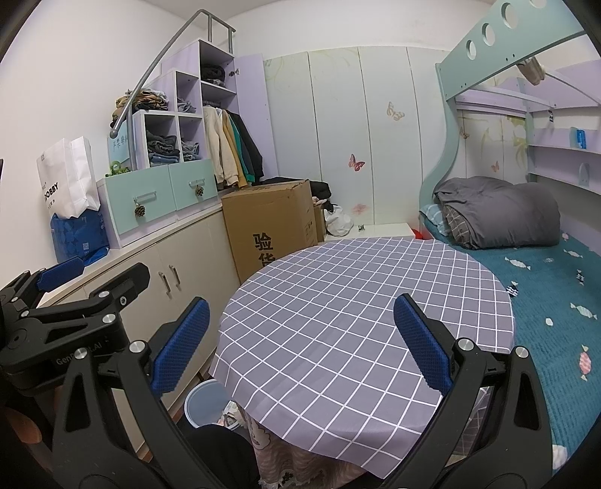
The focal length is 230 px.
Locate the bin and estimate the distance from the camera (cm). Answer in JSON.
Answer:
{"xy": [207, 403], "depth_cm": 67.8}

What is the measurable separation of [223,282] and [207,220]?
367 mm

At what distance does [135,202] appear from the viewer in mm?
802

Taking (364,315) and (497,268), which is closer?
(364,315)

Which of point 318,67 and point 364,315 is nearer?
point 364,315

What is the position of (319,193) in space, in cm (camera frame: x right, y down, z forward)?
(13.4, -27.2, 164.8)

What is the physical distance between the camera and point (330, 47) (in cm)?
141.8

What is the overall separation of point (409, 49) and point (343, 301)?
1948 millimetres

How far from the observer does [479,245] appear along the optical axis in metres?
0.984

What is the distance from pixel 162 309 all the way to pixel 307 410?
0.856 m

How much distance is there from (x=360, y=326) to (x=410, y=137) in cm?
164.3

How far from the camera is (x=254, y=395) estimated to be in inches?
9.09

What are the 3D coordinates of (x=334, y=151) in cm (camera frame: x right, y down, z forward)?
(26.0, -61.4, 170.5)

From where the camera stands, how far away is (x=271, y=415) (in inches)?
7.99

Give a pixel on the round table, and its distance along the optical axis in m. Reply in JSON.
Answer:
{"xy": [357, 320], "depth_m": 0.349}

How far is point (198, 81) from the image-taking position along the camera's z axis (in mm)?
1168

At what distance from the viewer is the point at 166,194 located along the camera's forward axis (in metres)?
0.983

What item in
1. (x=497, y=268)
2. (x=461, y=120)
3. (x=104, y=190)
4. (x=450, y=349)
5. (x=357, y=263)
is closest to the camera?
(x=450, y=349)

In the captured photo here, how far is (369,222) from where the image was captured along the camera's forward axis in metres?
1.821
